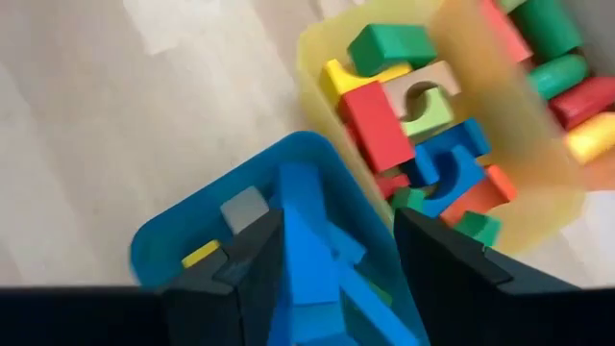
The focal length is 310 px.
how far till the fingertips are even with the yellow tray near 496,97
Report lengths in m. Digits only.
0.133
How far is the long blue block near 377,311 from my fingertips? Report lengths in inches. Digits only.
4.6
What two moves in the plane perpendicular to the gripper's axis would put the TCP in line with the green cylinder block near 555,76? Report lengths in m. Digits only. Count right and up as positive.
[+0.193, +0.041]
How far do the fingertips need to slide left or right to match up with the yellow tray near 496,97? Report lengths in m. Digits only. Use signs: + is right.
+0.125
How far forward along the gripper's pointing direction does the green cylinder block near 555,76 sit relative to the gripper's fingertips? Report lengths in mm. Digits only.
170
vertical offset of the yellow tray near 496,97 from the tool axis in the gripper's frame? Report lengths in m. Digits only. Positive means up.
+0.028
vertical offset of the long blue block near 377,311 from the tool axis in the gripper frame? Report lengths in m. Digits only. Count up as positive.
-0.095
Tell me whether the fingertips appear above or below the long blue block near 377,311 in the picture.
above
